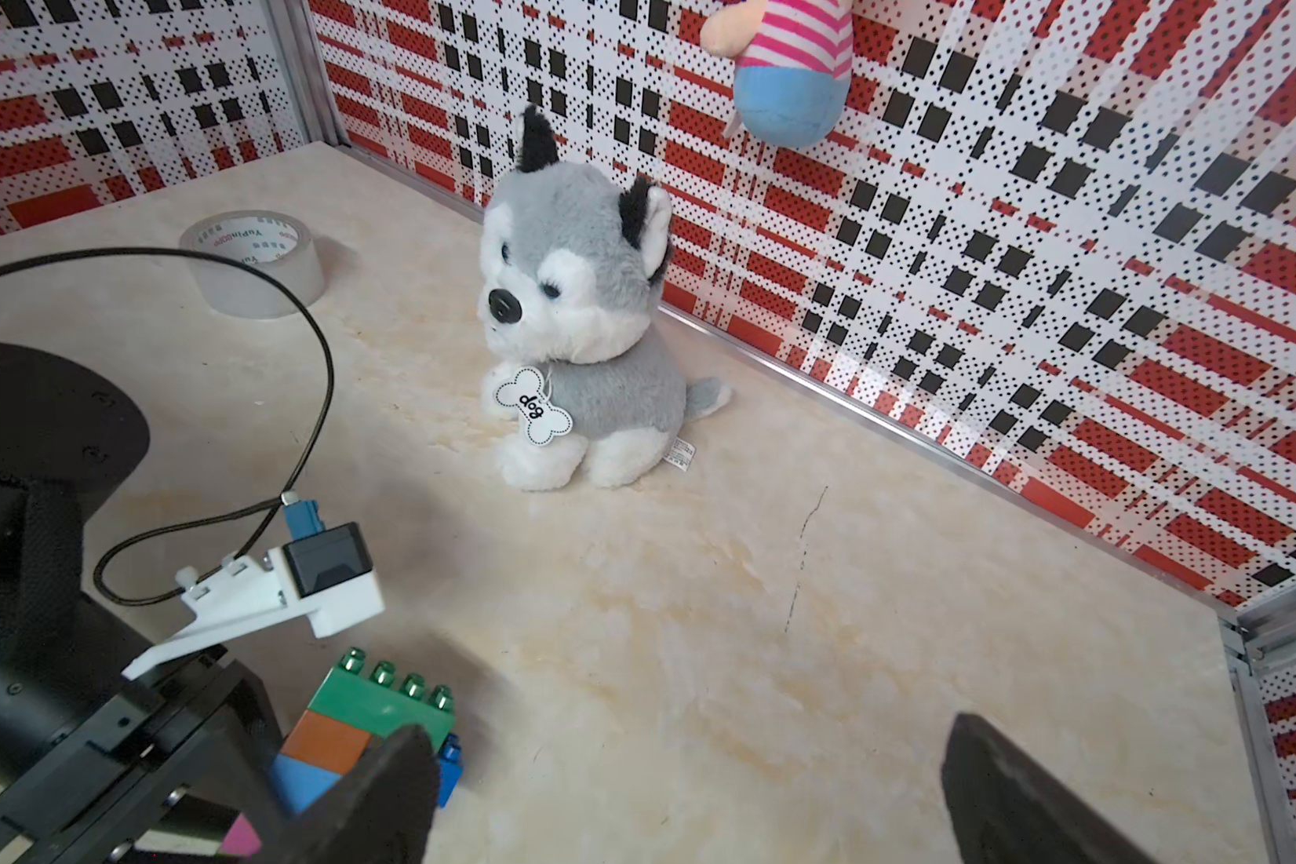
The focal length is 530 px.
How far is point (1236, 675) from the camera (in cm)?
47.7
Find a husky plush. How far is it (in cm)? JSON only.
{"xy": [577, 237], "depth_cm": 29.1}
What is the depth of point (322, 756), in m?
0.247
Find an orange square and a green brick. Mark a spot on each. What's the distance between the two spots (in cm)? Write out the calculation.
Orange square: at (325, 743), depth ≈ 25.0 cm
Green brick: at (373, 708), depth ≈ 26.4 cm
Gap in the image plane ≈ 1.7 cm
Depth gap = 26.4 − 25.0 = 1.4 cm
Total distance = √(gap in the image plane² + depth gap²) = √(1.7² + 1.4²) = 2.2 cm
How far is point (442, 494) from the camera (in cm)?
40.9
